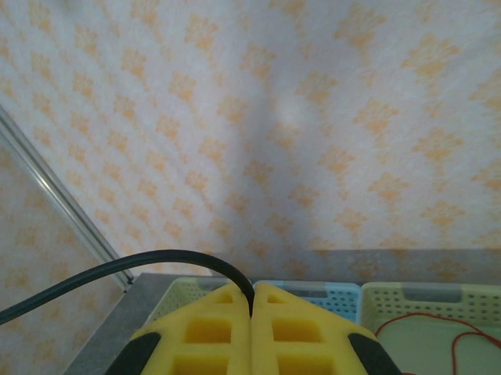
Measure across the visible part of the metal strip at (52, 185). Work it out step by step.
True size ≈ 4.8 cm
Edge pixels: (45, 192), (60, 180)
Size in pixels = √((60 − 45)² + (192 − 180)²) = 19 px
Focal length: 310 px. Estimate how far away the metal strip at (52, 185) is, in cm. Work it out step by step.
Distance = focal length × true size ÷ size in pixels = 310 × 4.8 ÷ 19 = 78.3 cm
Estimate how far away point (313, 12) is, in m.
0.38
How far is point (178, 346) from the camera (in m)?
0.06
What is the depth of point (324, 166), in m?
0.51
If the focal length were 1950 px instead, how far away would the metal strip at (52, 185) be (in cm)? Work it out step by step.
Distance = focal length × true size ÷ size in pixels = 1950 × 4.8 ÷ 19 = 492.6 cm
